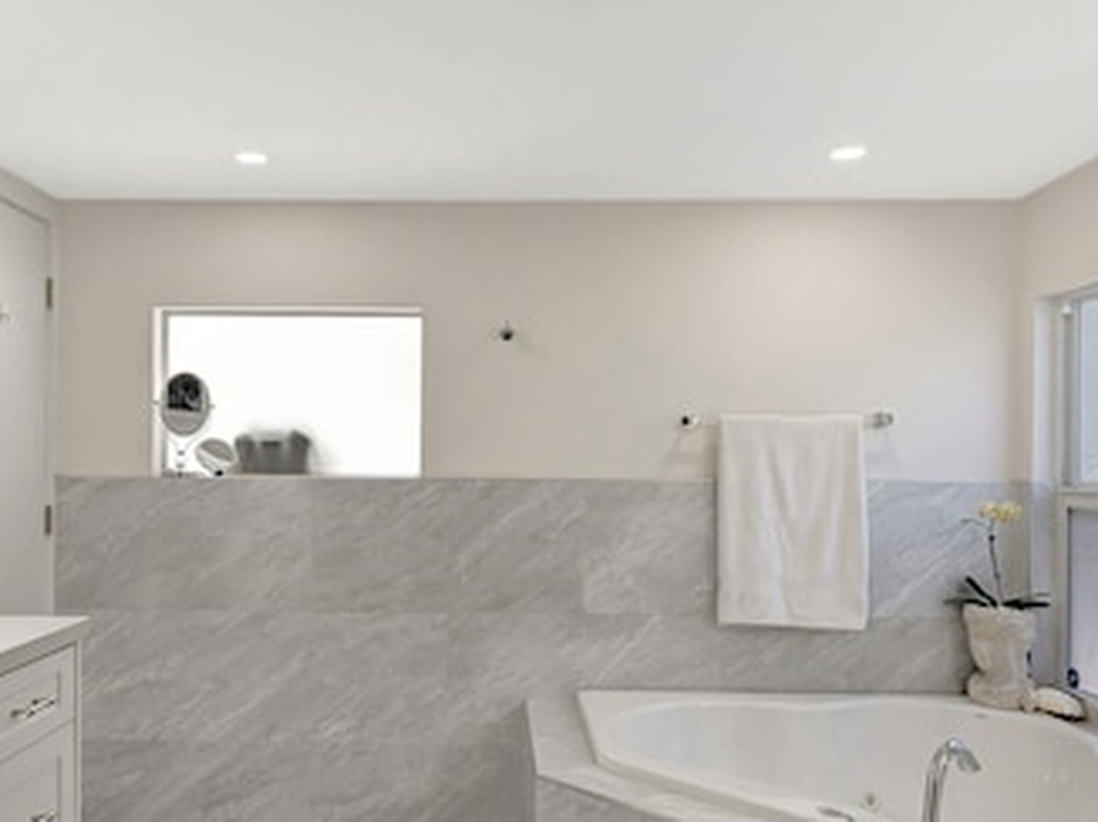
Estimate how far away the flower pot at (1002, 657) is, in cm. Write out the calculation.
Edges: (999, 605), (1000, 710)
Physical span ≈ 32.5 cm
Span in the image = √((1000 - 999)² + (710 - 605)²) = 105 px
Focal length ≈ 910 px
Distance = focal length · physical span / span in the image = 910 · 32.5 / 105 = 281.7 cm
